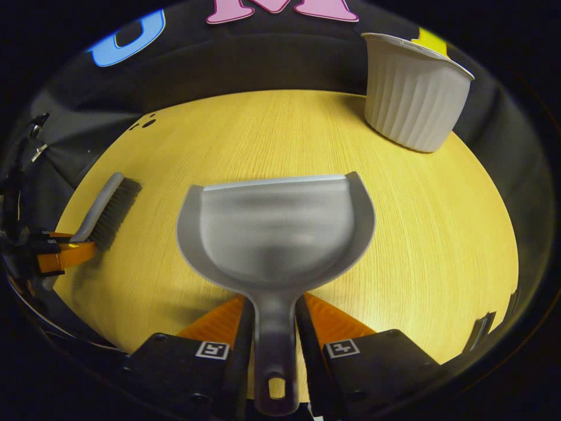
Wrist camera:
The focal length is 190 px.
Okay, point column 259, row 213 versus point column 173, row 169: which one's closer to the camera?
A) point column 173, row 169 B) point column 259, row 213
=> B
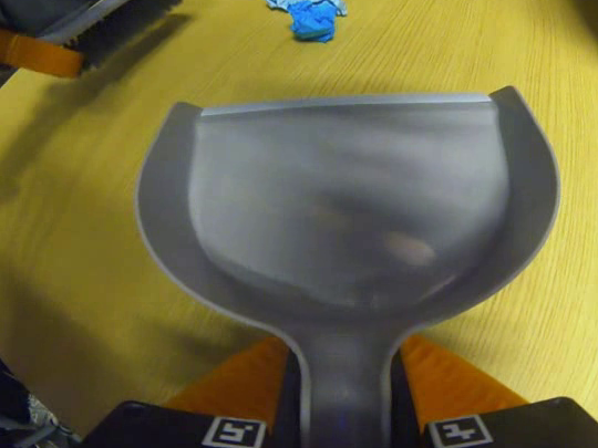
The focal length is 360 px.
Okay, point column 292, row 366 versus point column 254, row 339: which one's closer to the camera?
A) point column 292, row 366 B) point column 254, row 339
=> A
